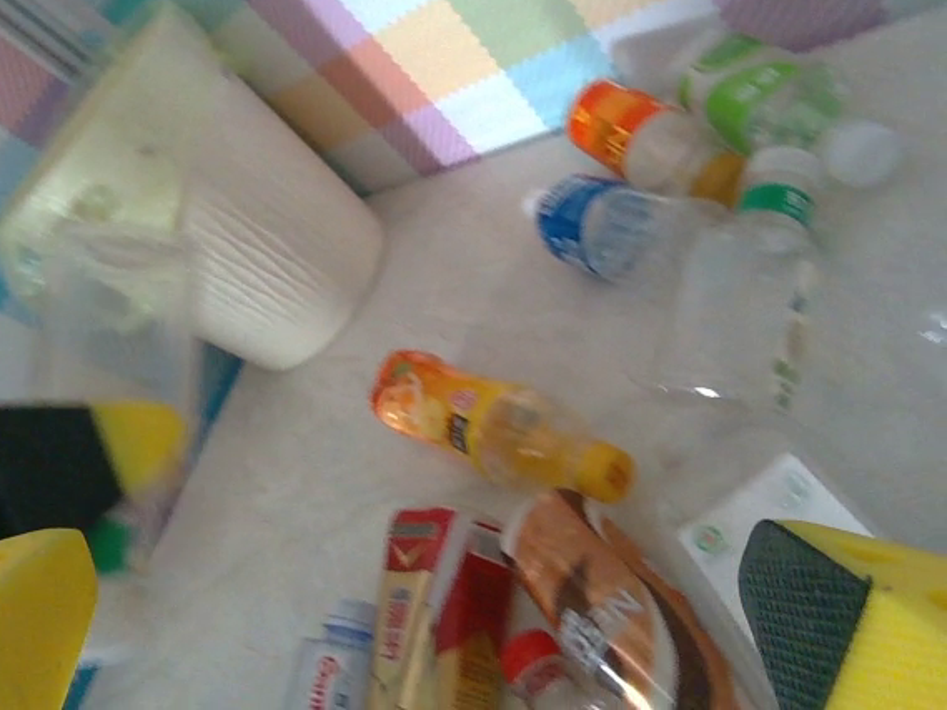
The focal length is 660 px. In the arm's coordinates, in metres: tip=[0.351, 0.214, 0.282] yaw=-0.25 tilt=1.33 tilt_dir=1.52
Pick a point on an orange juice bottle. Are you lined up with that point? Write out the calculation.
Orange juice bottle: at (520, 436)
Where the gripper would land if it went straight down: below the image
Offset right in the image ≈ -0.102 m
Offset up in the image ≈ 0.186 m
Image right, in the arm's axes = (cos(yaw), sin(yaw)) = (cos(-0.25), sin(-0.25)) = (0.969, -0.247)
Image up, in the arm's axes = (-sin(yaw), cos(yaw)) = (0.247, 0.969)
Move = offset right × image right + offset up × image up = -0.102 × (0.969, -0.247) + 0.186 × (0.247, 0.969) = (-0.053, 0.205) m
Target = tip + move = (0.351, 0.214) + (-0.053, 0.205) = (0.298, 0.419) m
Distance to move = √((-0.053)² + 0.205²) = 0.212 m
Lined up (within 0.02 m)? 0.212 ≥ 0.02, so no
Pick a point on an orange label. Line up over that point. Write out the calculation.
Orange label: at (608, 112)
Where the gripper would land if it went straight down: below the image
Offset right in the image ≈ 0.023 m
Offset up in the image ≈ 0.391 m
Image right, in the arm's axes = (cos(yaw), sin(yaw)) = (cos(-0.25), sin(-0.25)) = (0.969, -0.247)
Image up, in the arm's axes = (-sin(yaw), cos(yaw)) = (0.247, 0.969)
Move = offset right × image right + offset up × image up = 0.023 × (0.969, -0.247) + 0.391 × (0.247, 0.969) = (0.119, 0.373) m
Target = tip + move = (0.351, 0.214) + (0.119, 0.373) = (0.470, 0.587) m
Distance to move = √(0.119² + 0.373²) = 0.392 m
Already lined up (within 0.02 m)? 0.392 ≥ 0.02, so no
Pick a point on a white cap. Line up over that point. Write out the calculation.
White cap: at (859, 152)
Where the gripper would land if it went straight down: below the image
Offset right in the image ≈ 0.124 m
Offset up in the image ≈ 0.262 m
Image right, in the arm's axes = (cos(yaw), sin(yaw)) = (cos(-0.25), sin(-0.25)) = (0.969, -0.247)
Image up, in the arm's axes = (-sin(yaw), cos(yaw)) = (0.247, 0.969)
Move = offset right × image right + offset up × image up = 0.124 × (0.969, -0.247) + 0.262 × (0.247, 0.969) = (0.185, 0.223) m
Target = tip + move = (0.351, 0.214) + (0.185, 0.223) = (0.536, 0.437) m
Distance to move = √(0.185² + 0.223²) = 0.290 m
Already lined up (within 0.02 m)? 0.290 ≥ 0.02, so no
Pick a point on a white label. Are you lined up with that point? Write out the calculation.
White label: at (786, 489)
Where the gripper would land if it went straight down: below the image
Offset right in the image ≈ 0.021 m
Offset up in the image ≈ 0.098 m
Image right, in the arm's axes = (cos(yaw), sin(yaw)) = (cos(-0.25), sin(-0.25)) = (0.969, -0.247)
Image up, in the arm's axes = (-sin(yaw), cos(yaw)) = (0.247, 0.969)
Move = offset right × image right + offset up × image up = 0.021 × (0.969, -0.247) + 0.098 × (0.247, 0.969) = (0.045, 0.090) m
Target = tip + move = (0.351, 0.214) + (0.045, 0.090) = (0.396, 0.304) m
Distance to move = √(0.045² + 0.090²) = 0.101 m
Lined up (within 0.02 m)? 0.101 ≥ 0.02, so no
